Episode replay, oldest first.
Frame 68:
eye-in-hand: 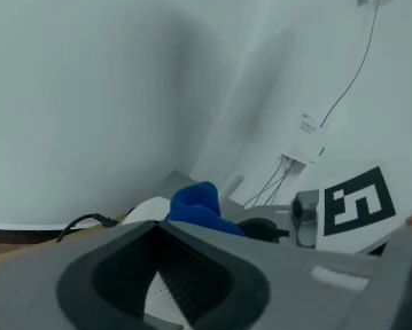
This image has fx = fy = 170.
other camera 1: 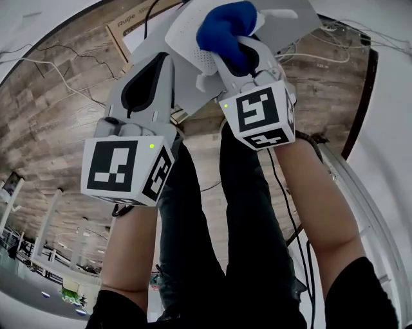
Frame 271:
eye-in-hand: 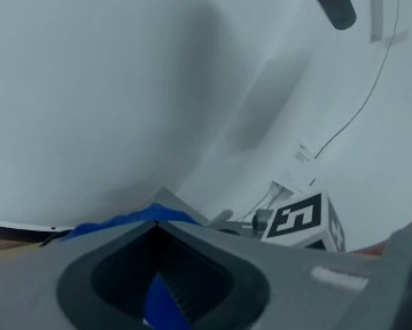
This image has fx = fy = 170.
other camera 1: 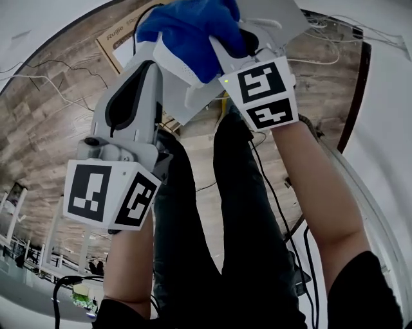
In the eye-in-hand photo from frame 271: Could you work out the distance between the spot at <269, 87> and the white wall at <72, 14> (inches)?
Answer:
19.7 in
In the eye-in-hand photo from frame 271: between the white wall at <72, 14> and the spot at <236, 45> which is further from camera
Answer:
the spot at <236, 45>
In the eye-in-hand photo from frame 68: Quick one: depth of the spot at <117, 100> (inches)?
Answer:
12.4 in
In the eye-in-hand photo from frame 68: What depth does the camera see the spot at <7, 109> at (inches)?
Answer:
6.7 in
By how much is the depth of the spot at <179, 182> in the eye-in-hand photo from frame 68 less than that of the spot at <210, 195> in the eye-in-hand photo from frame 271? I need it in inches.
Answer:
7.9 in
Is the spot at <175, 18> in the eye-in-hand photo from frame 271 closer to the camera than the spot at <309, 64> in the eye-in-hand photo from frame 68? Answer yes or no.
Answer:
yes
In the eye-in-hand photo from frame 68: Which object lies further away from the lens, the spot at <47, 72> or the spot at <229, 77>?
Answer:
the spot at <229, 77>
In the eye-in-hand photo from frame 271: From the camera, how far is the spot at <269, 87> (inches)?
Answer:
18.6 in
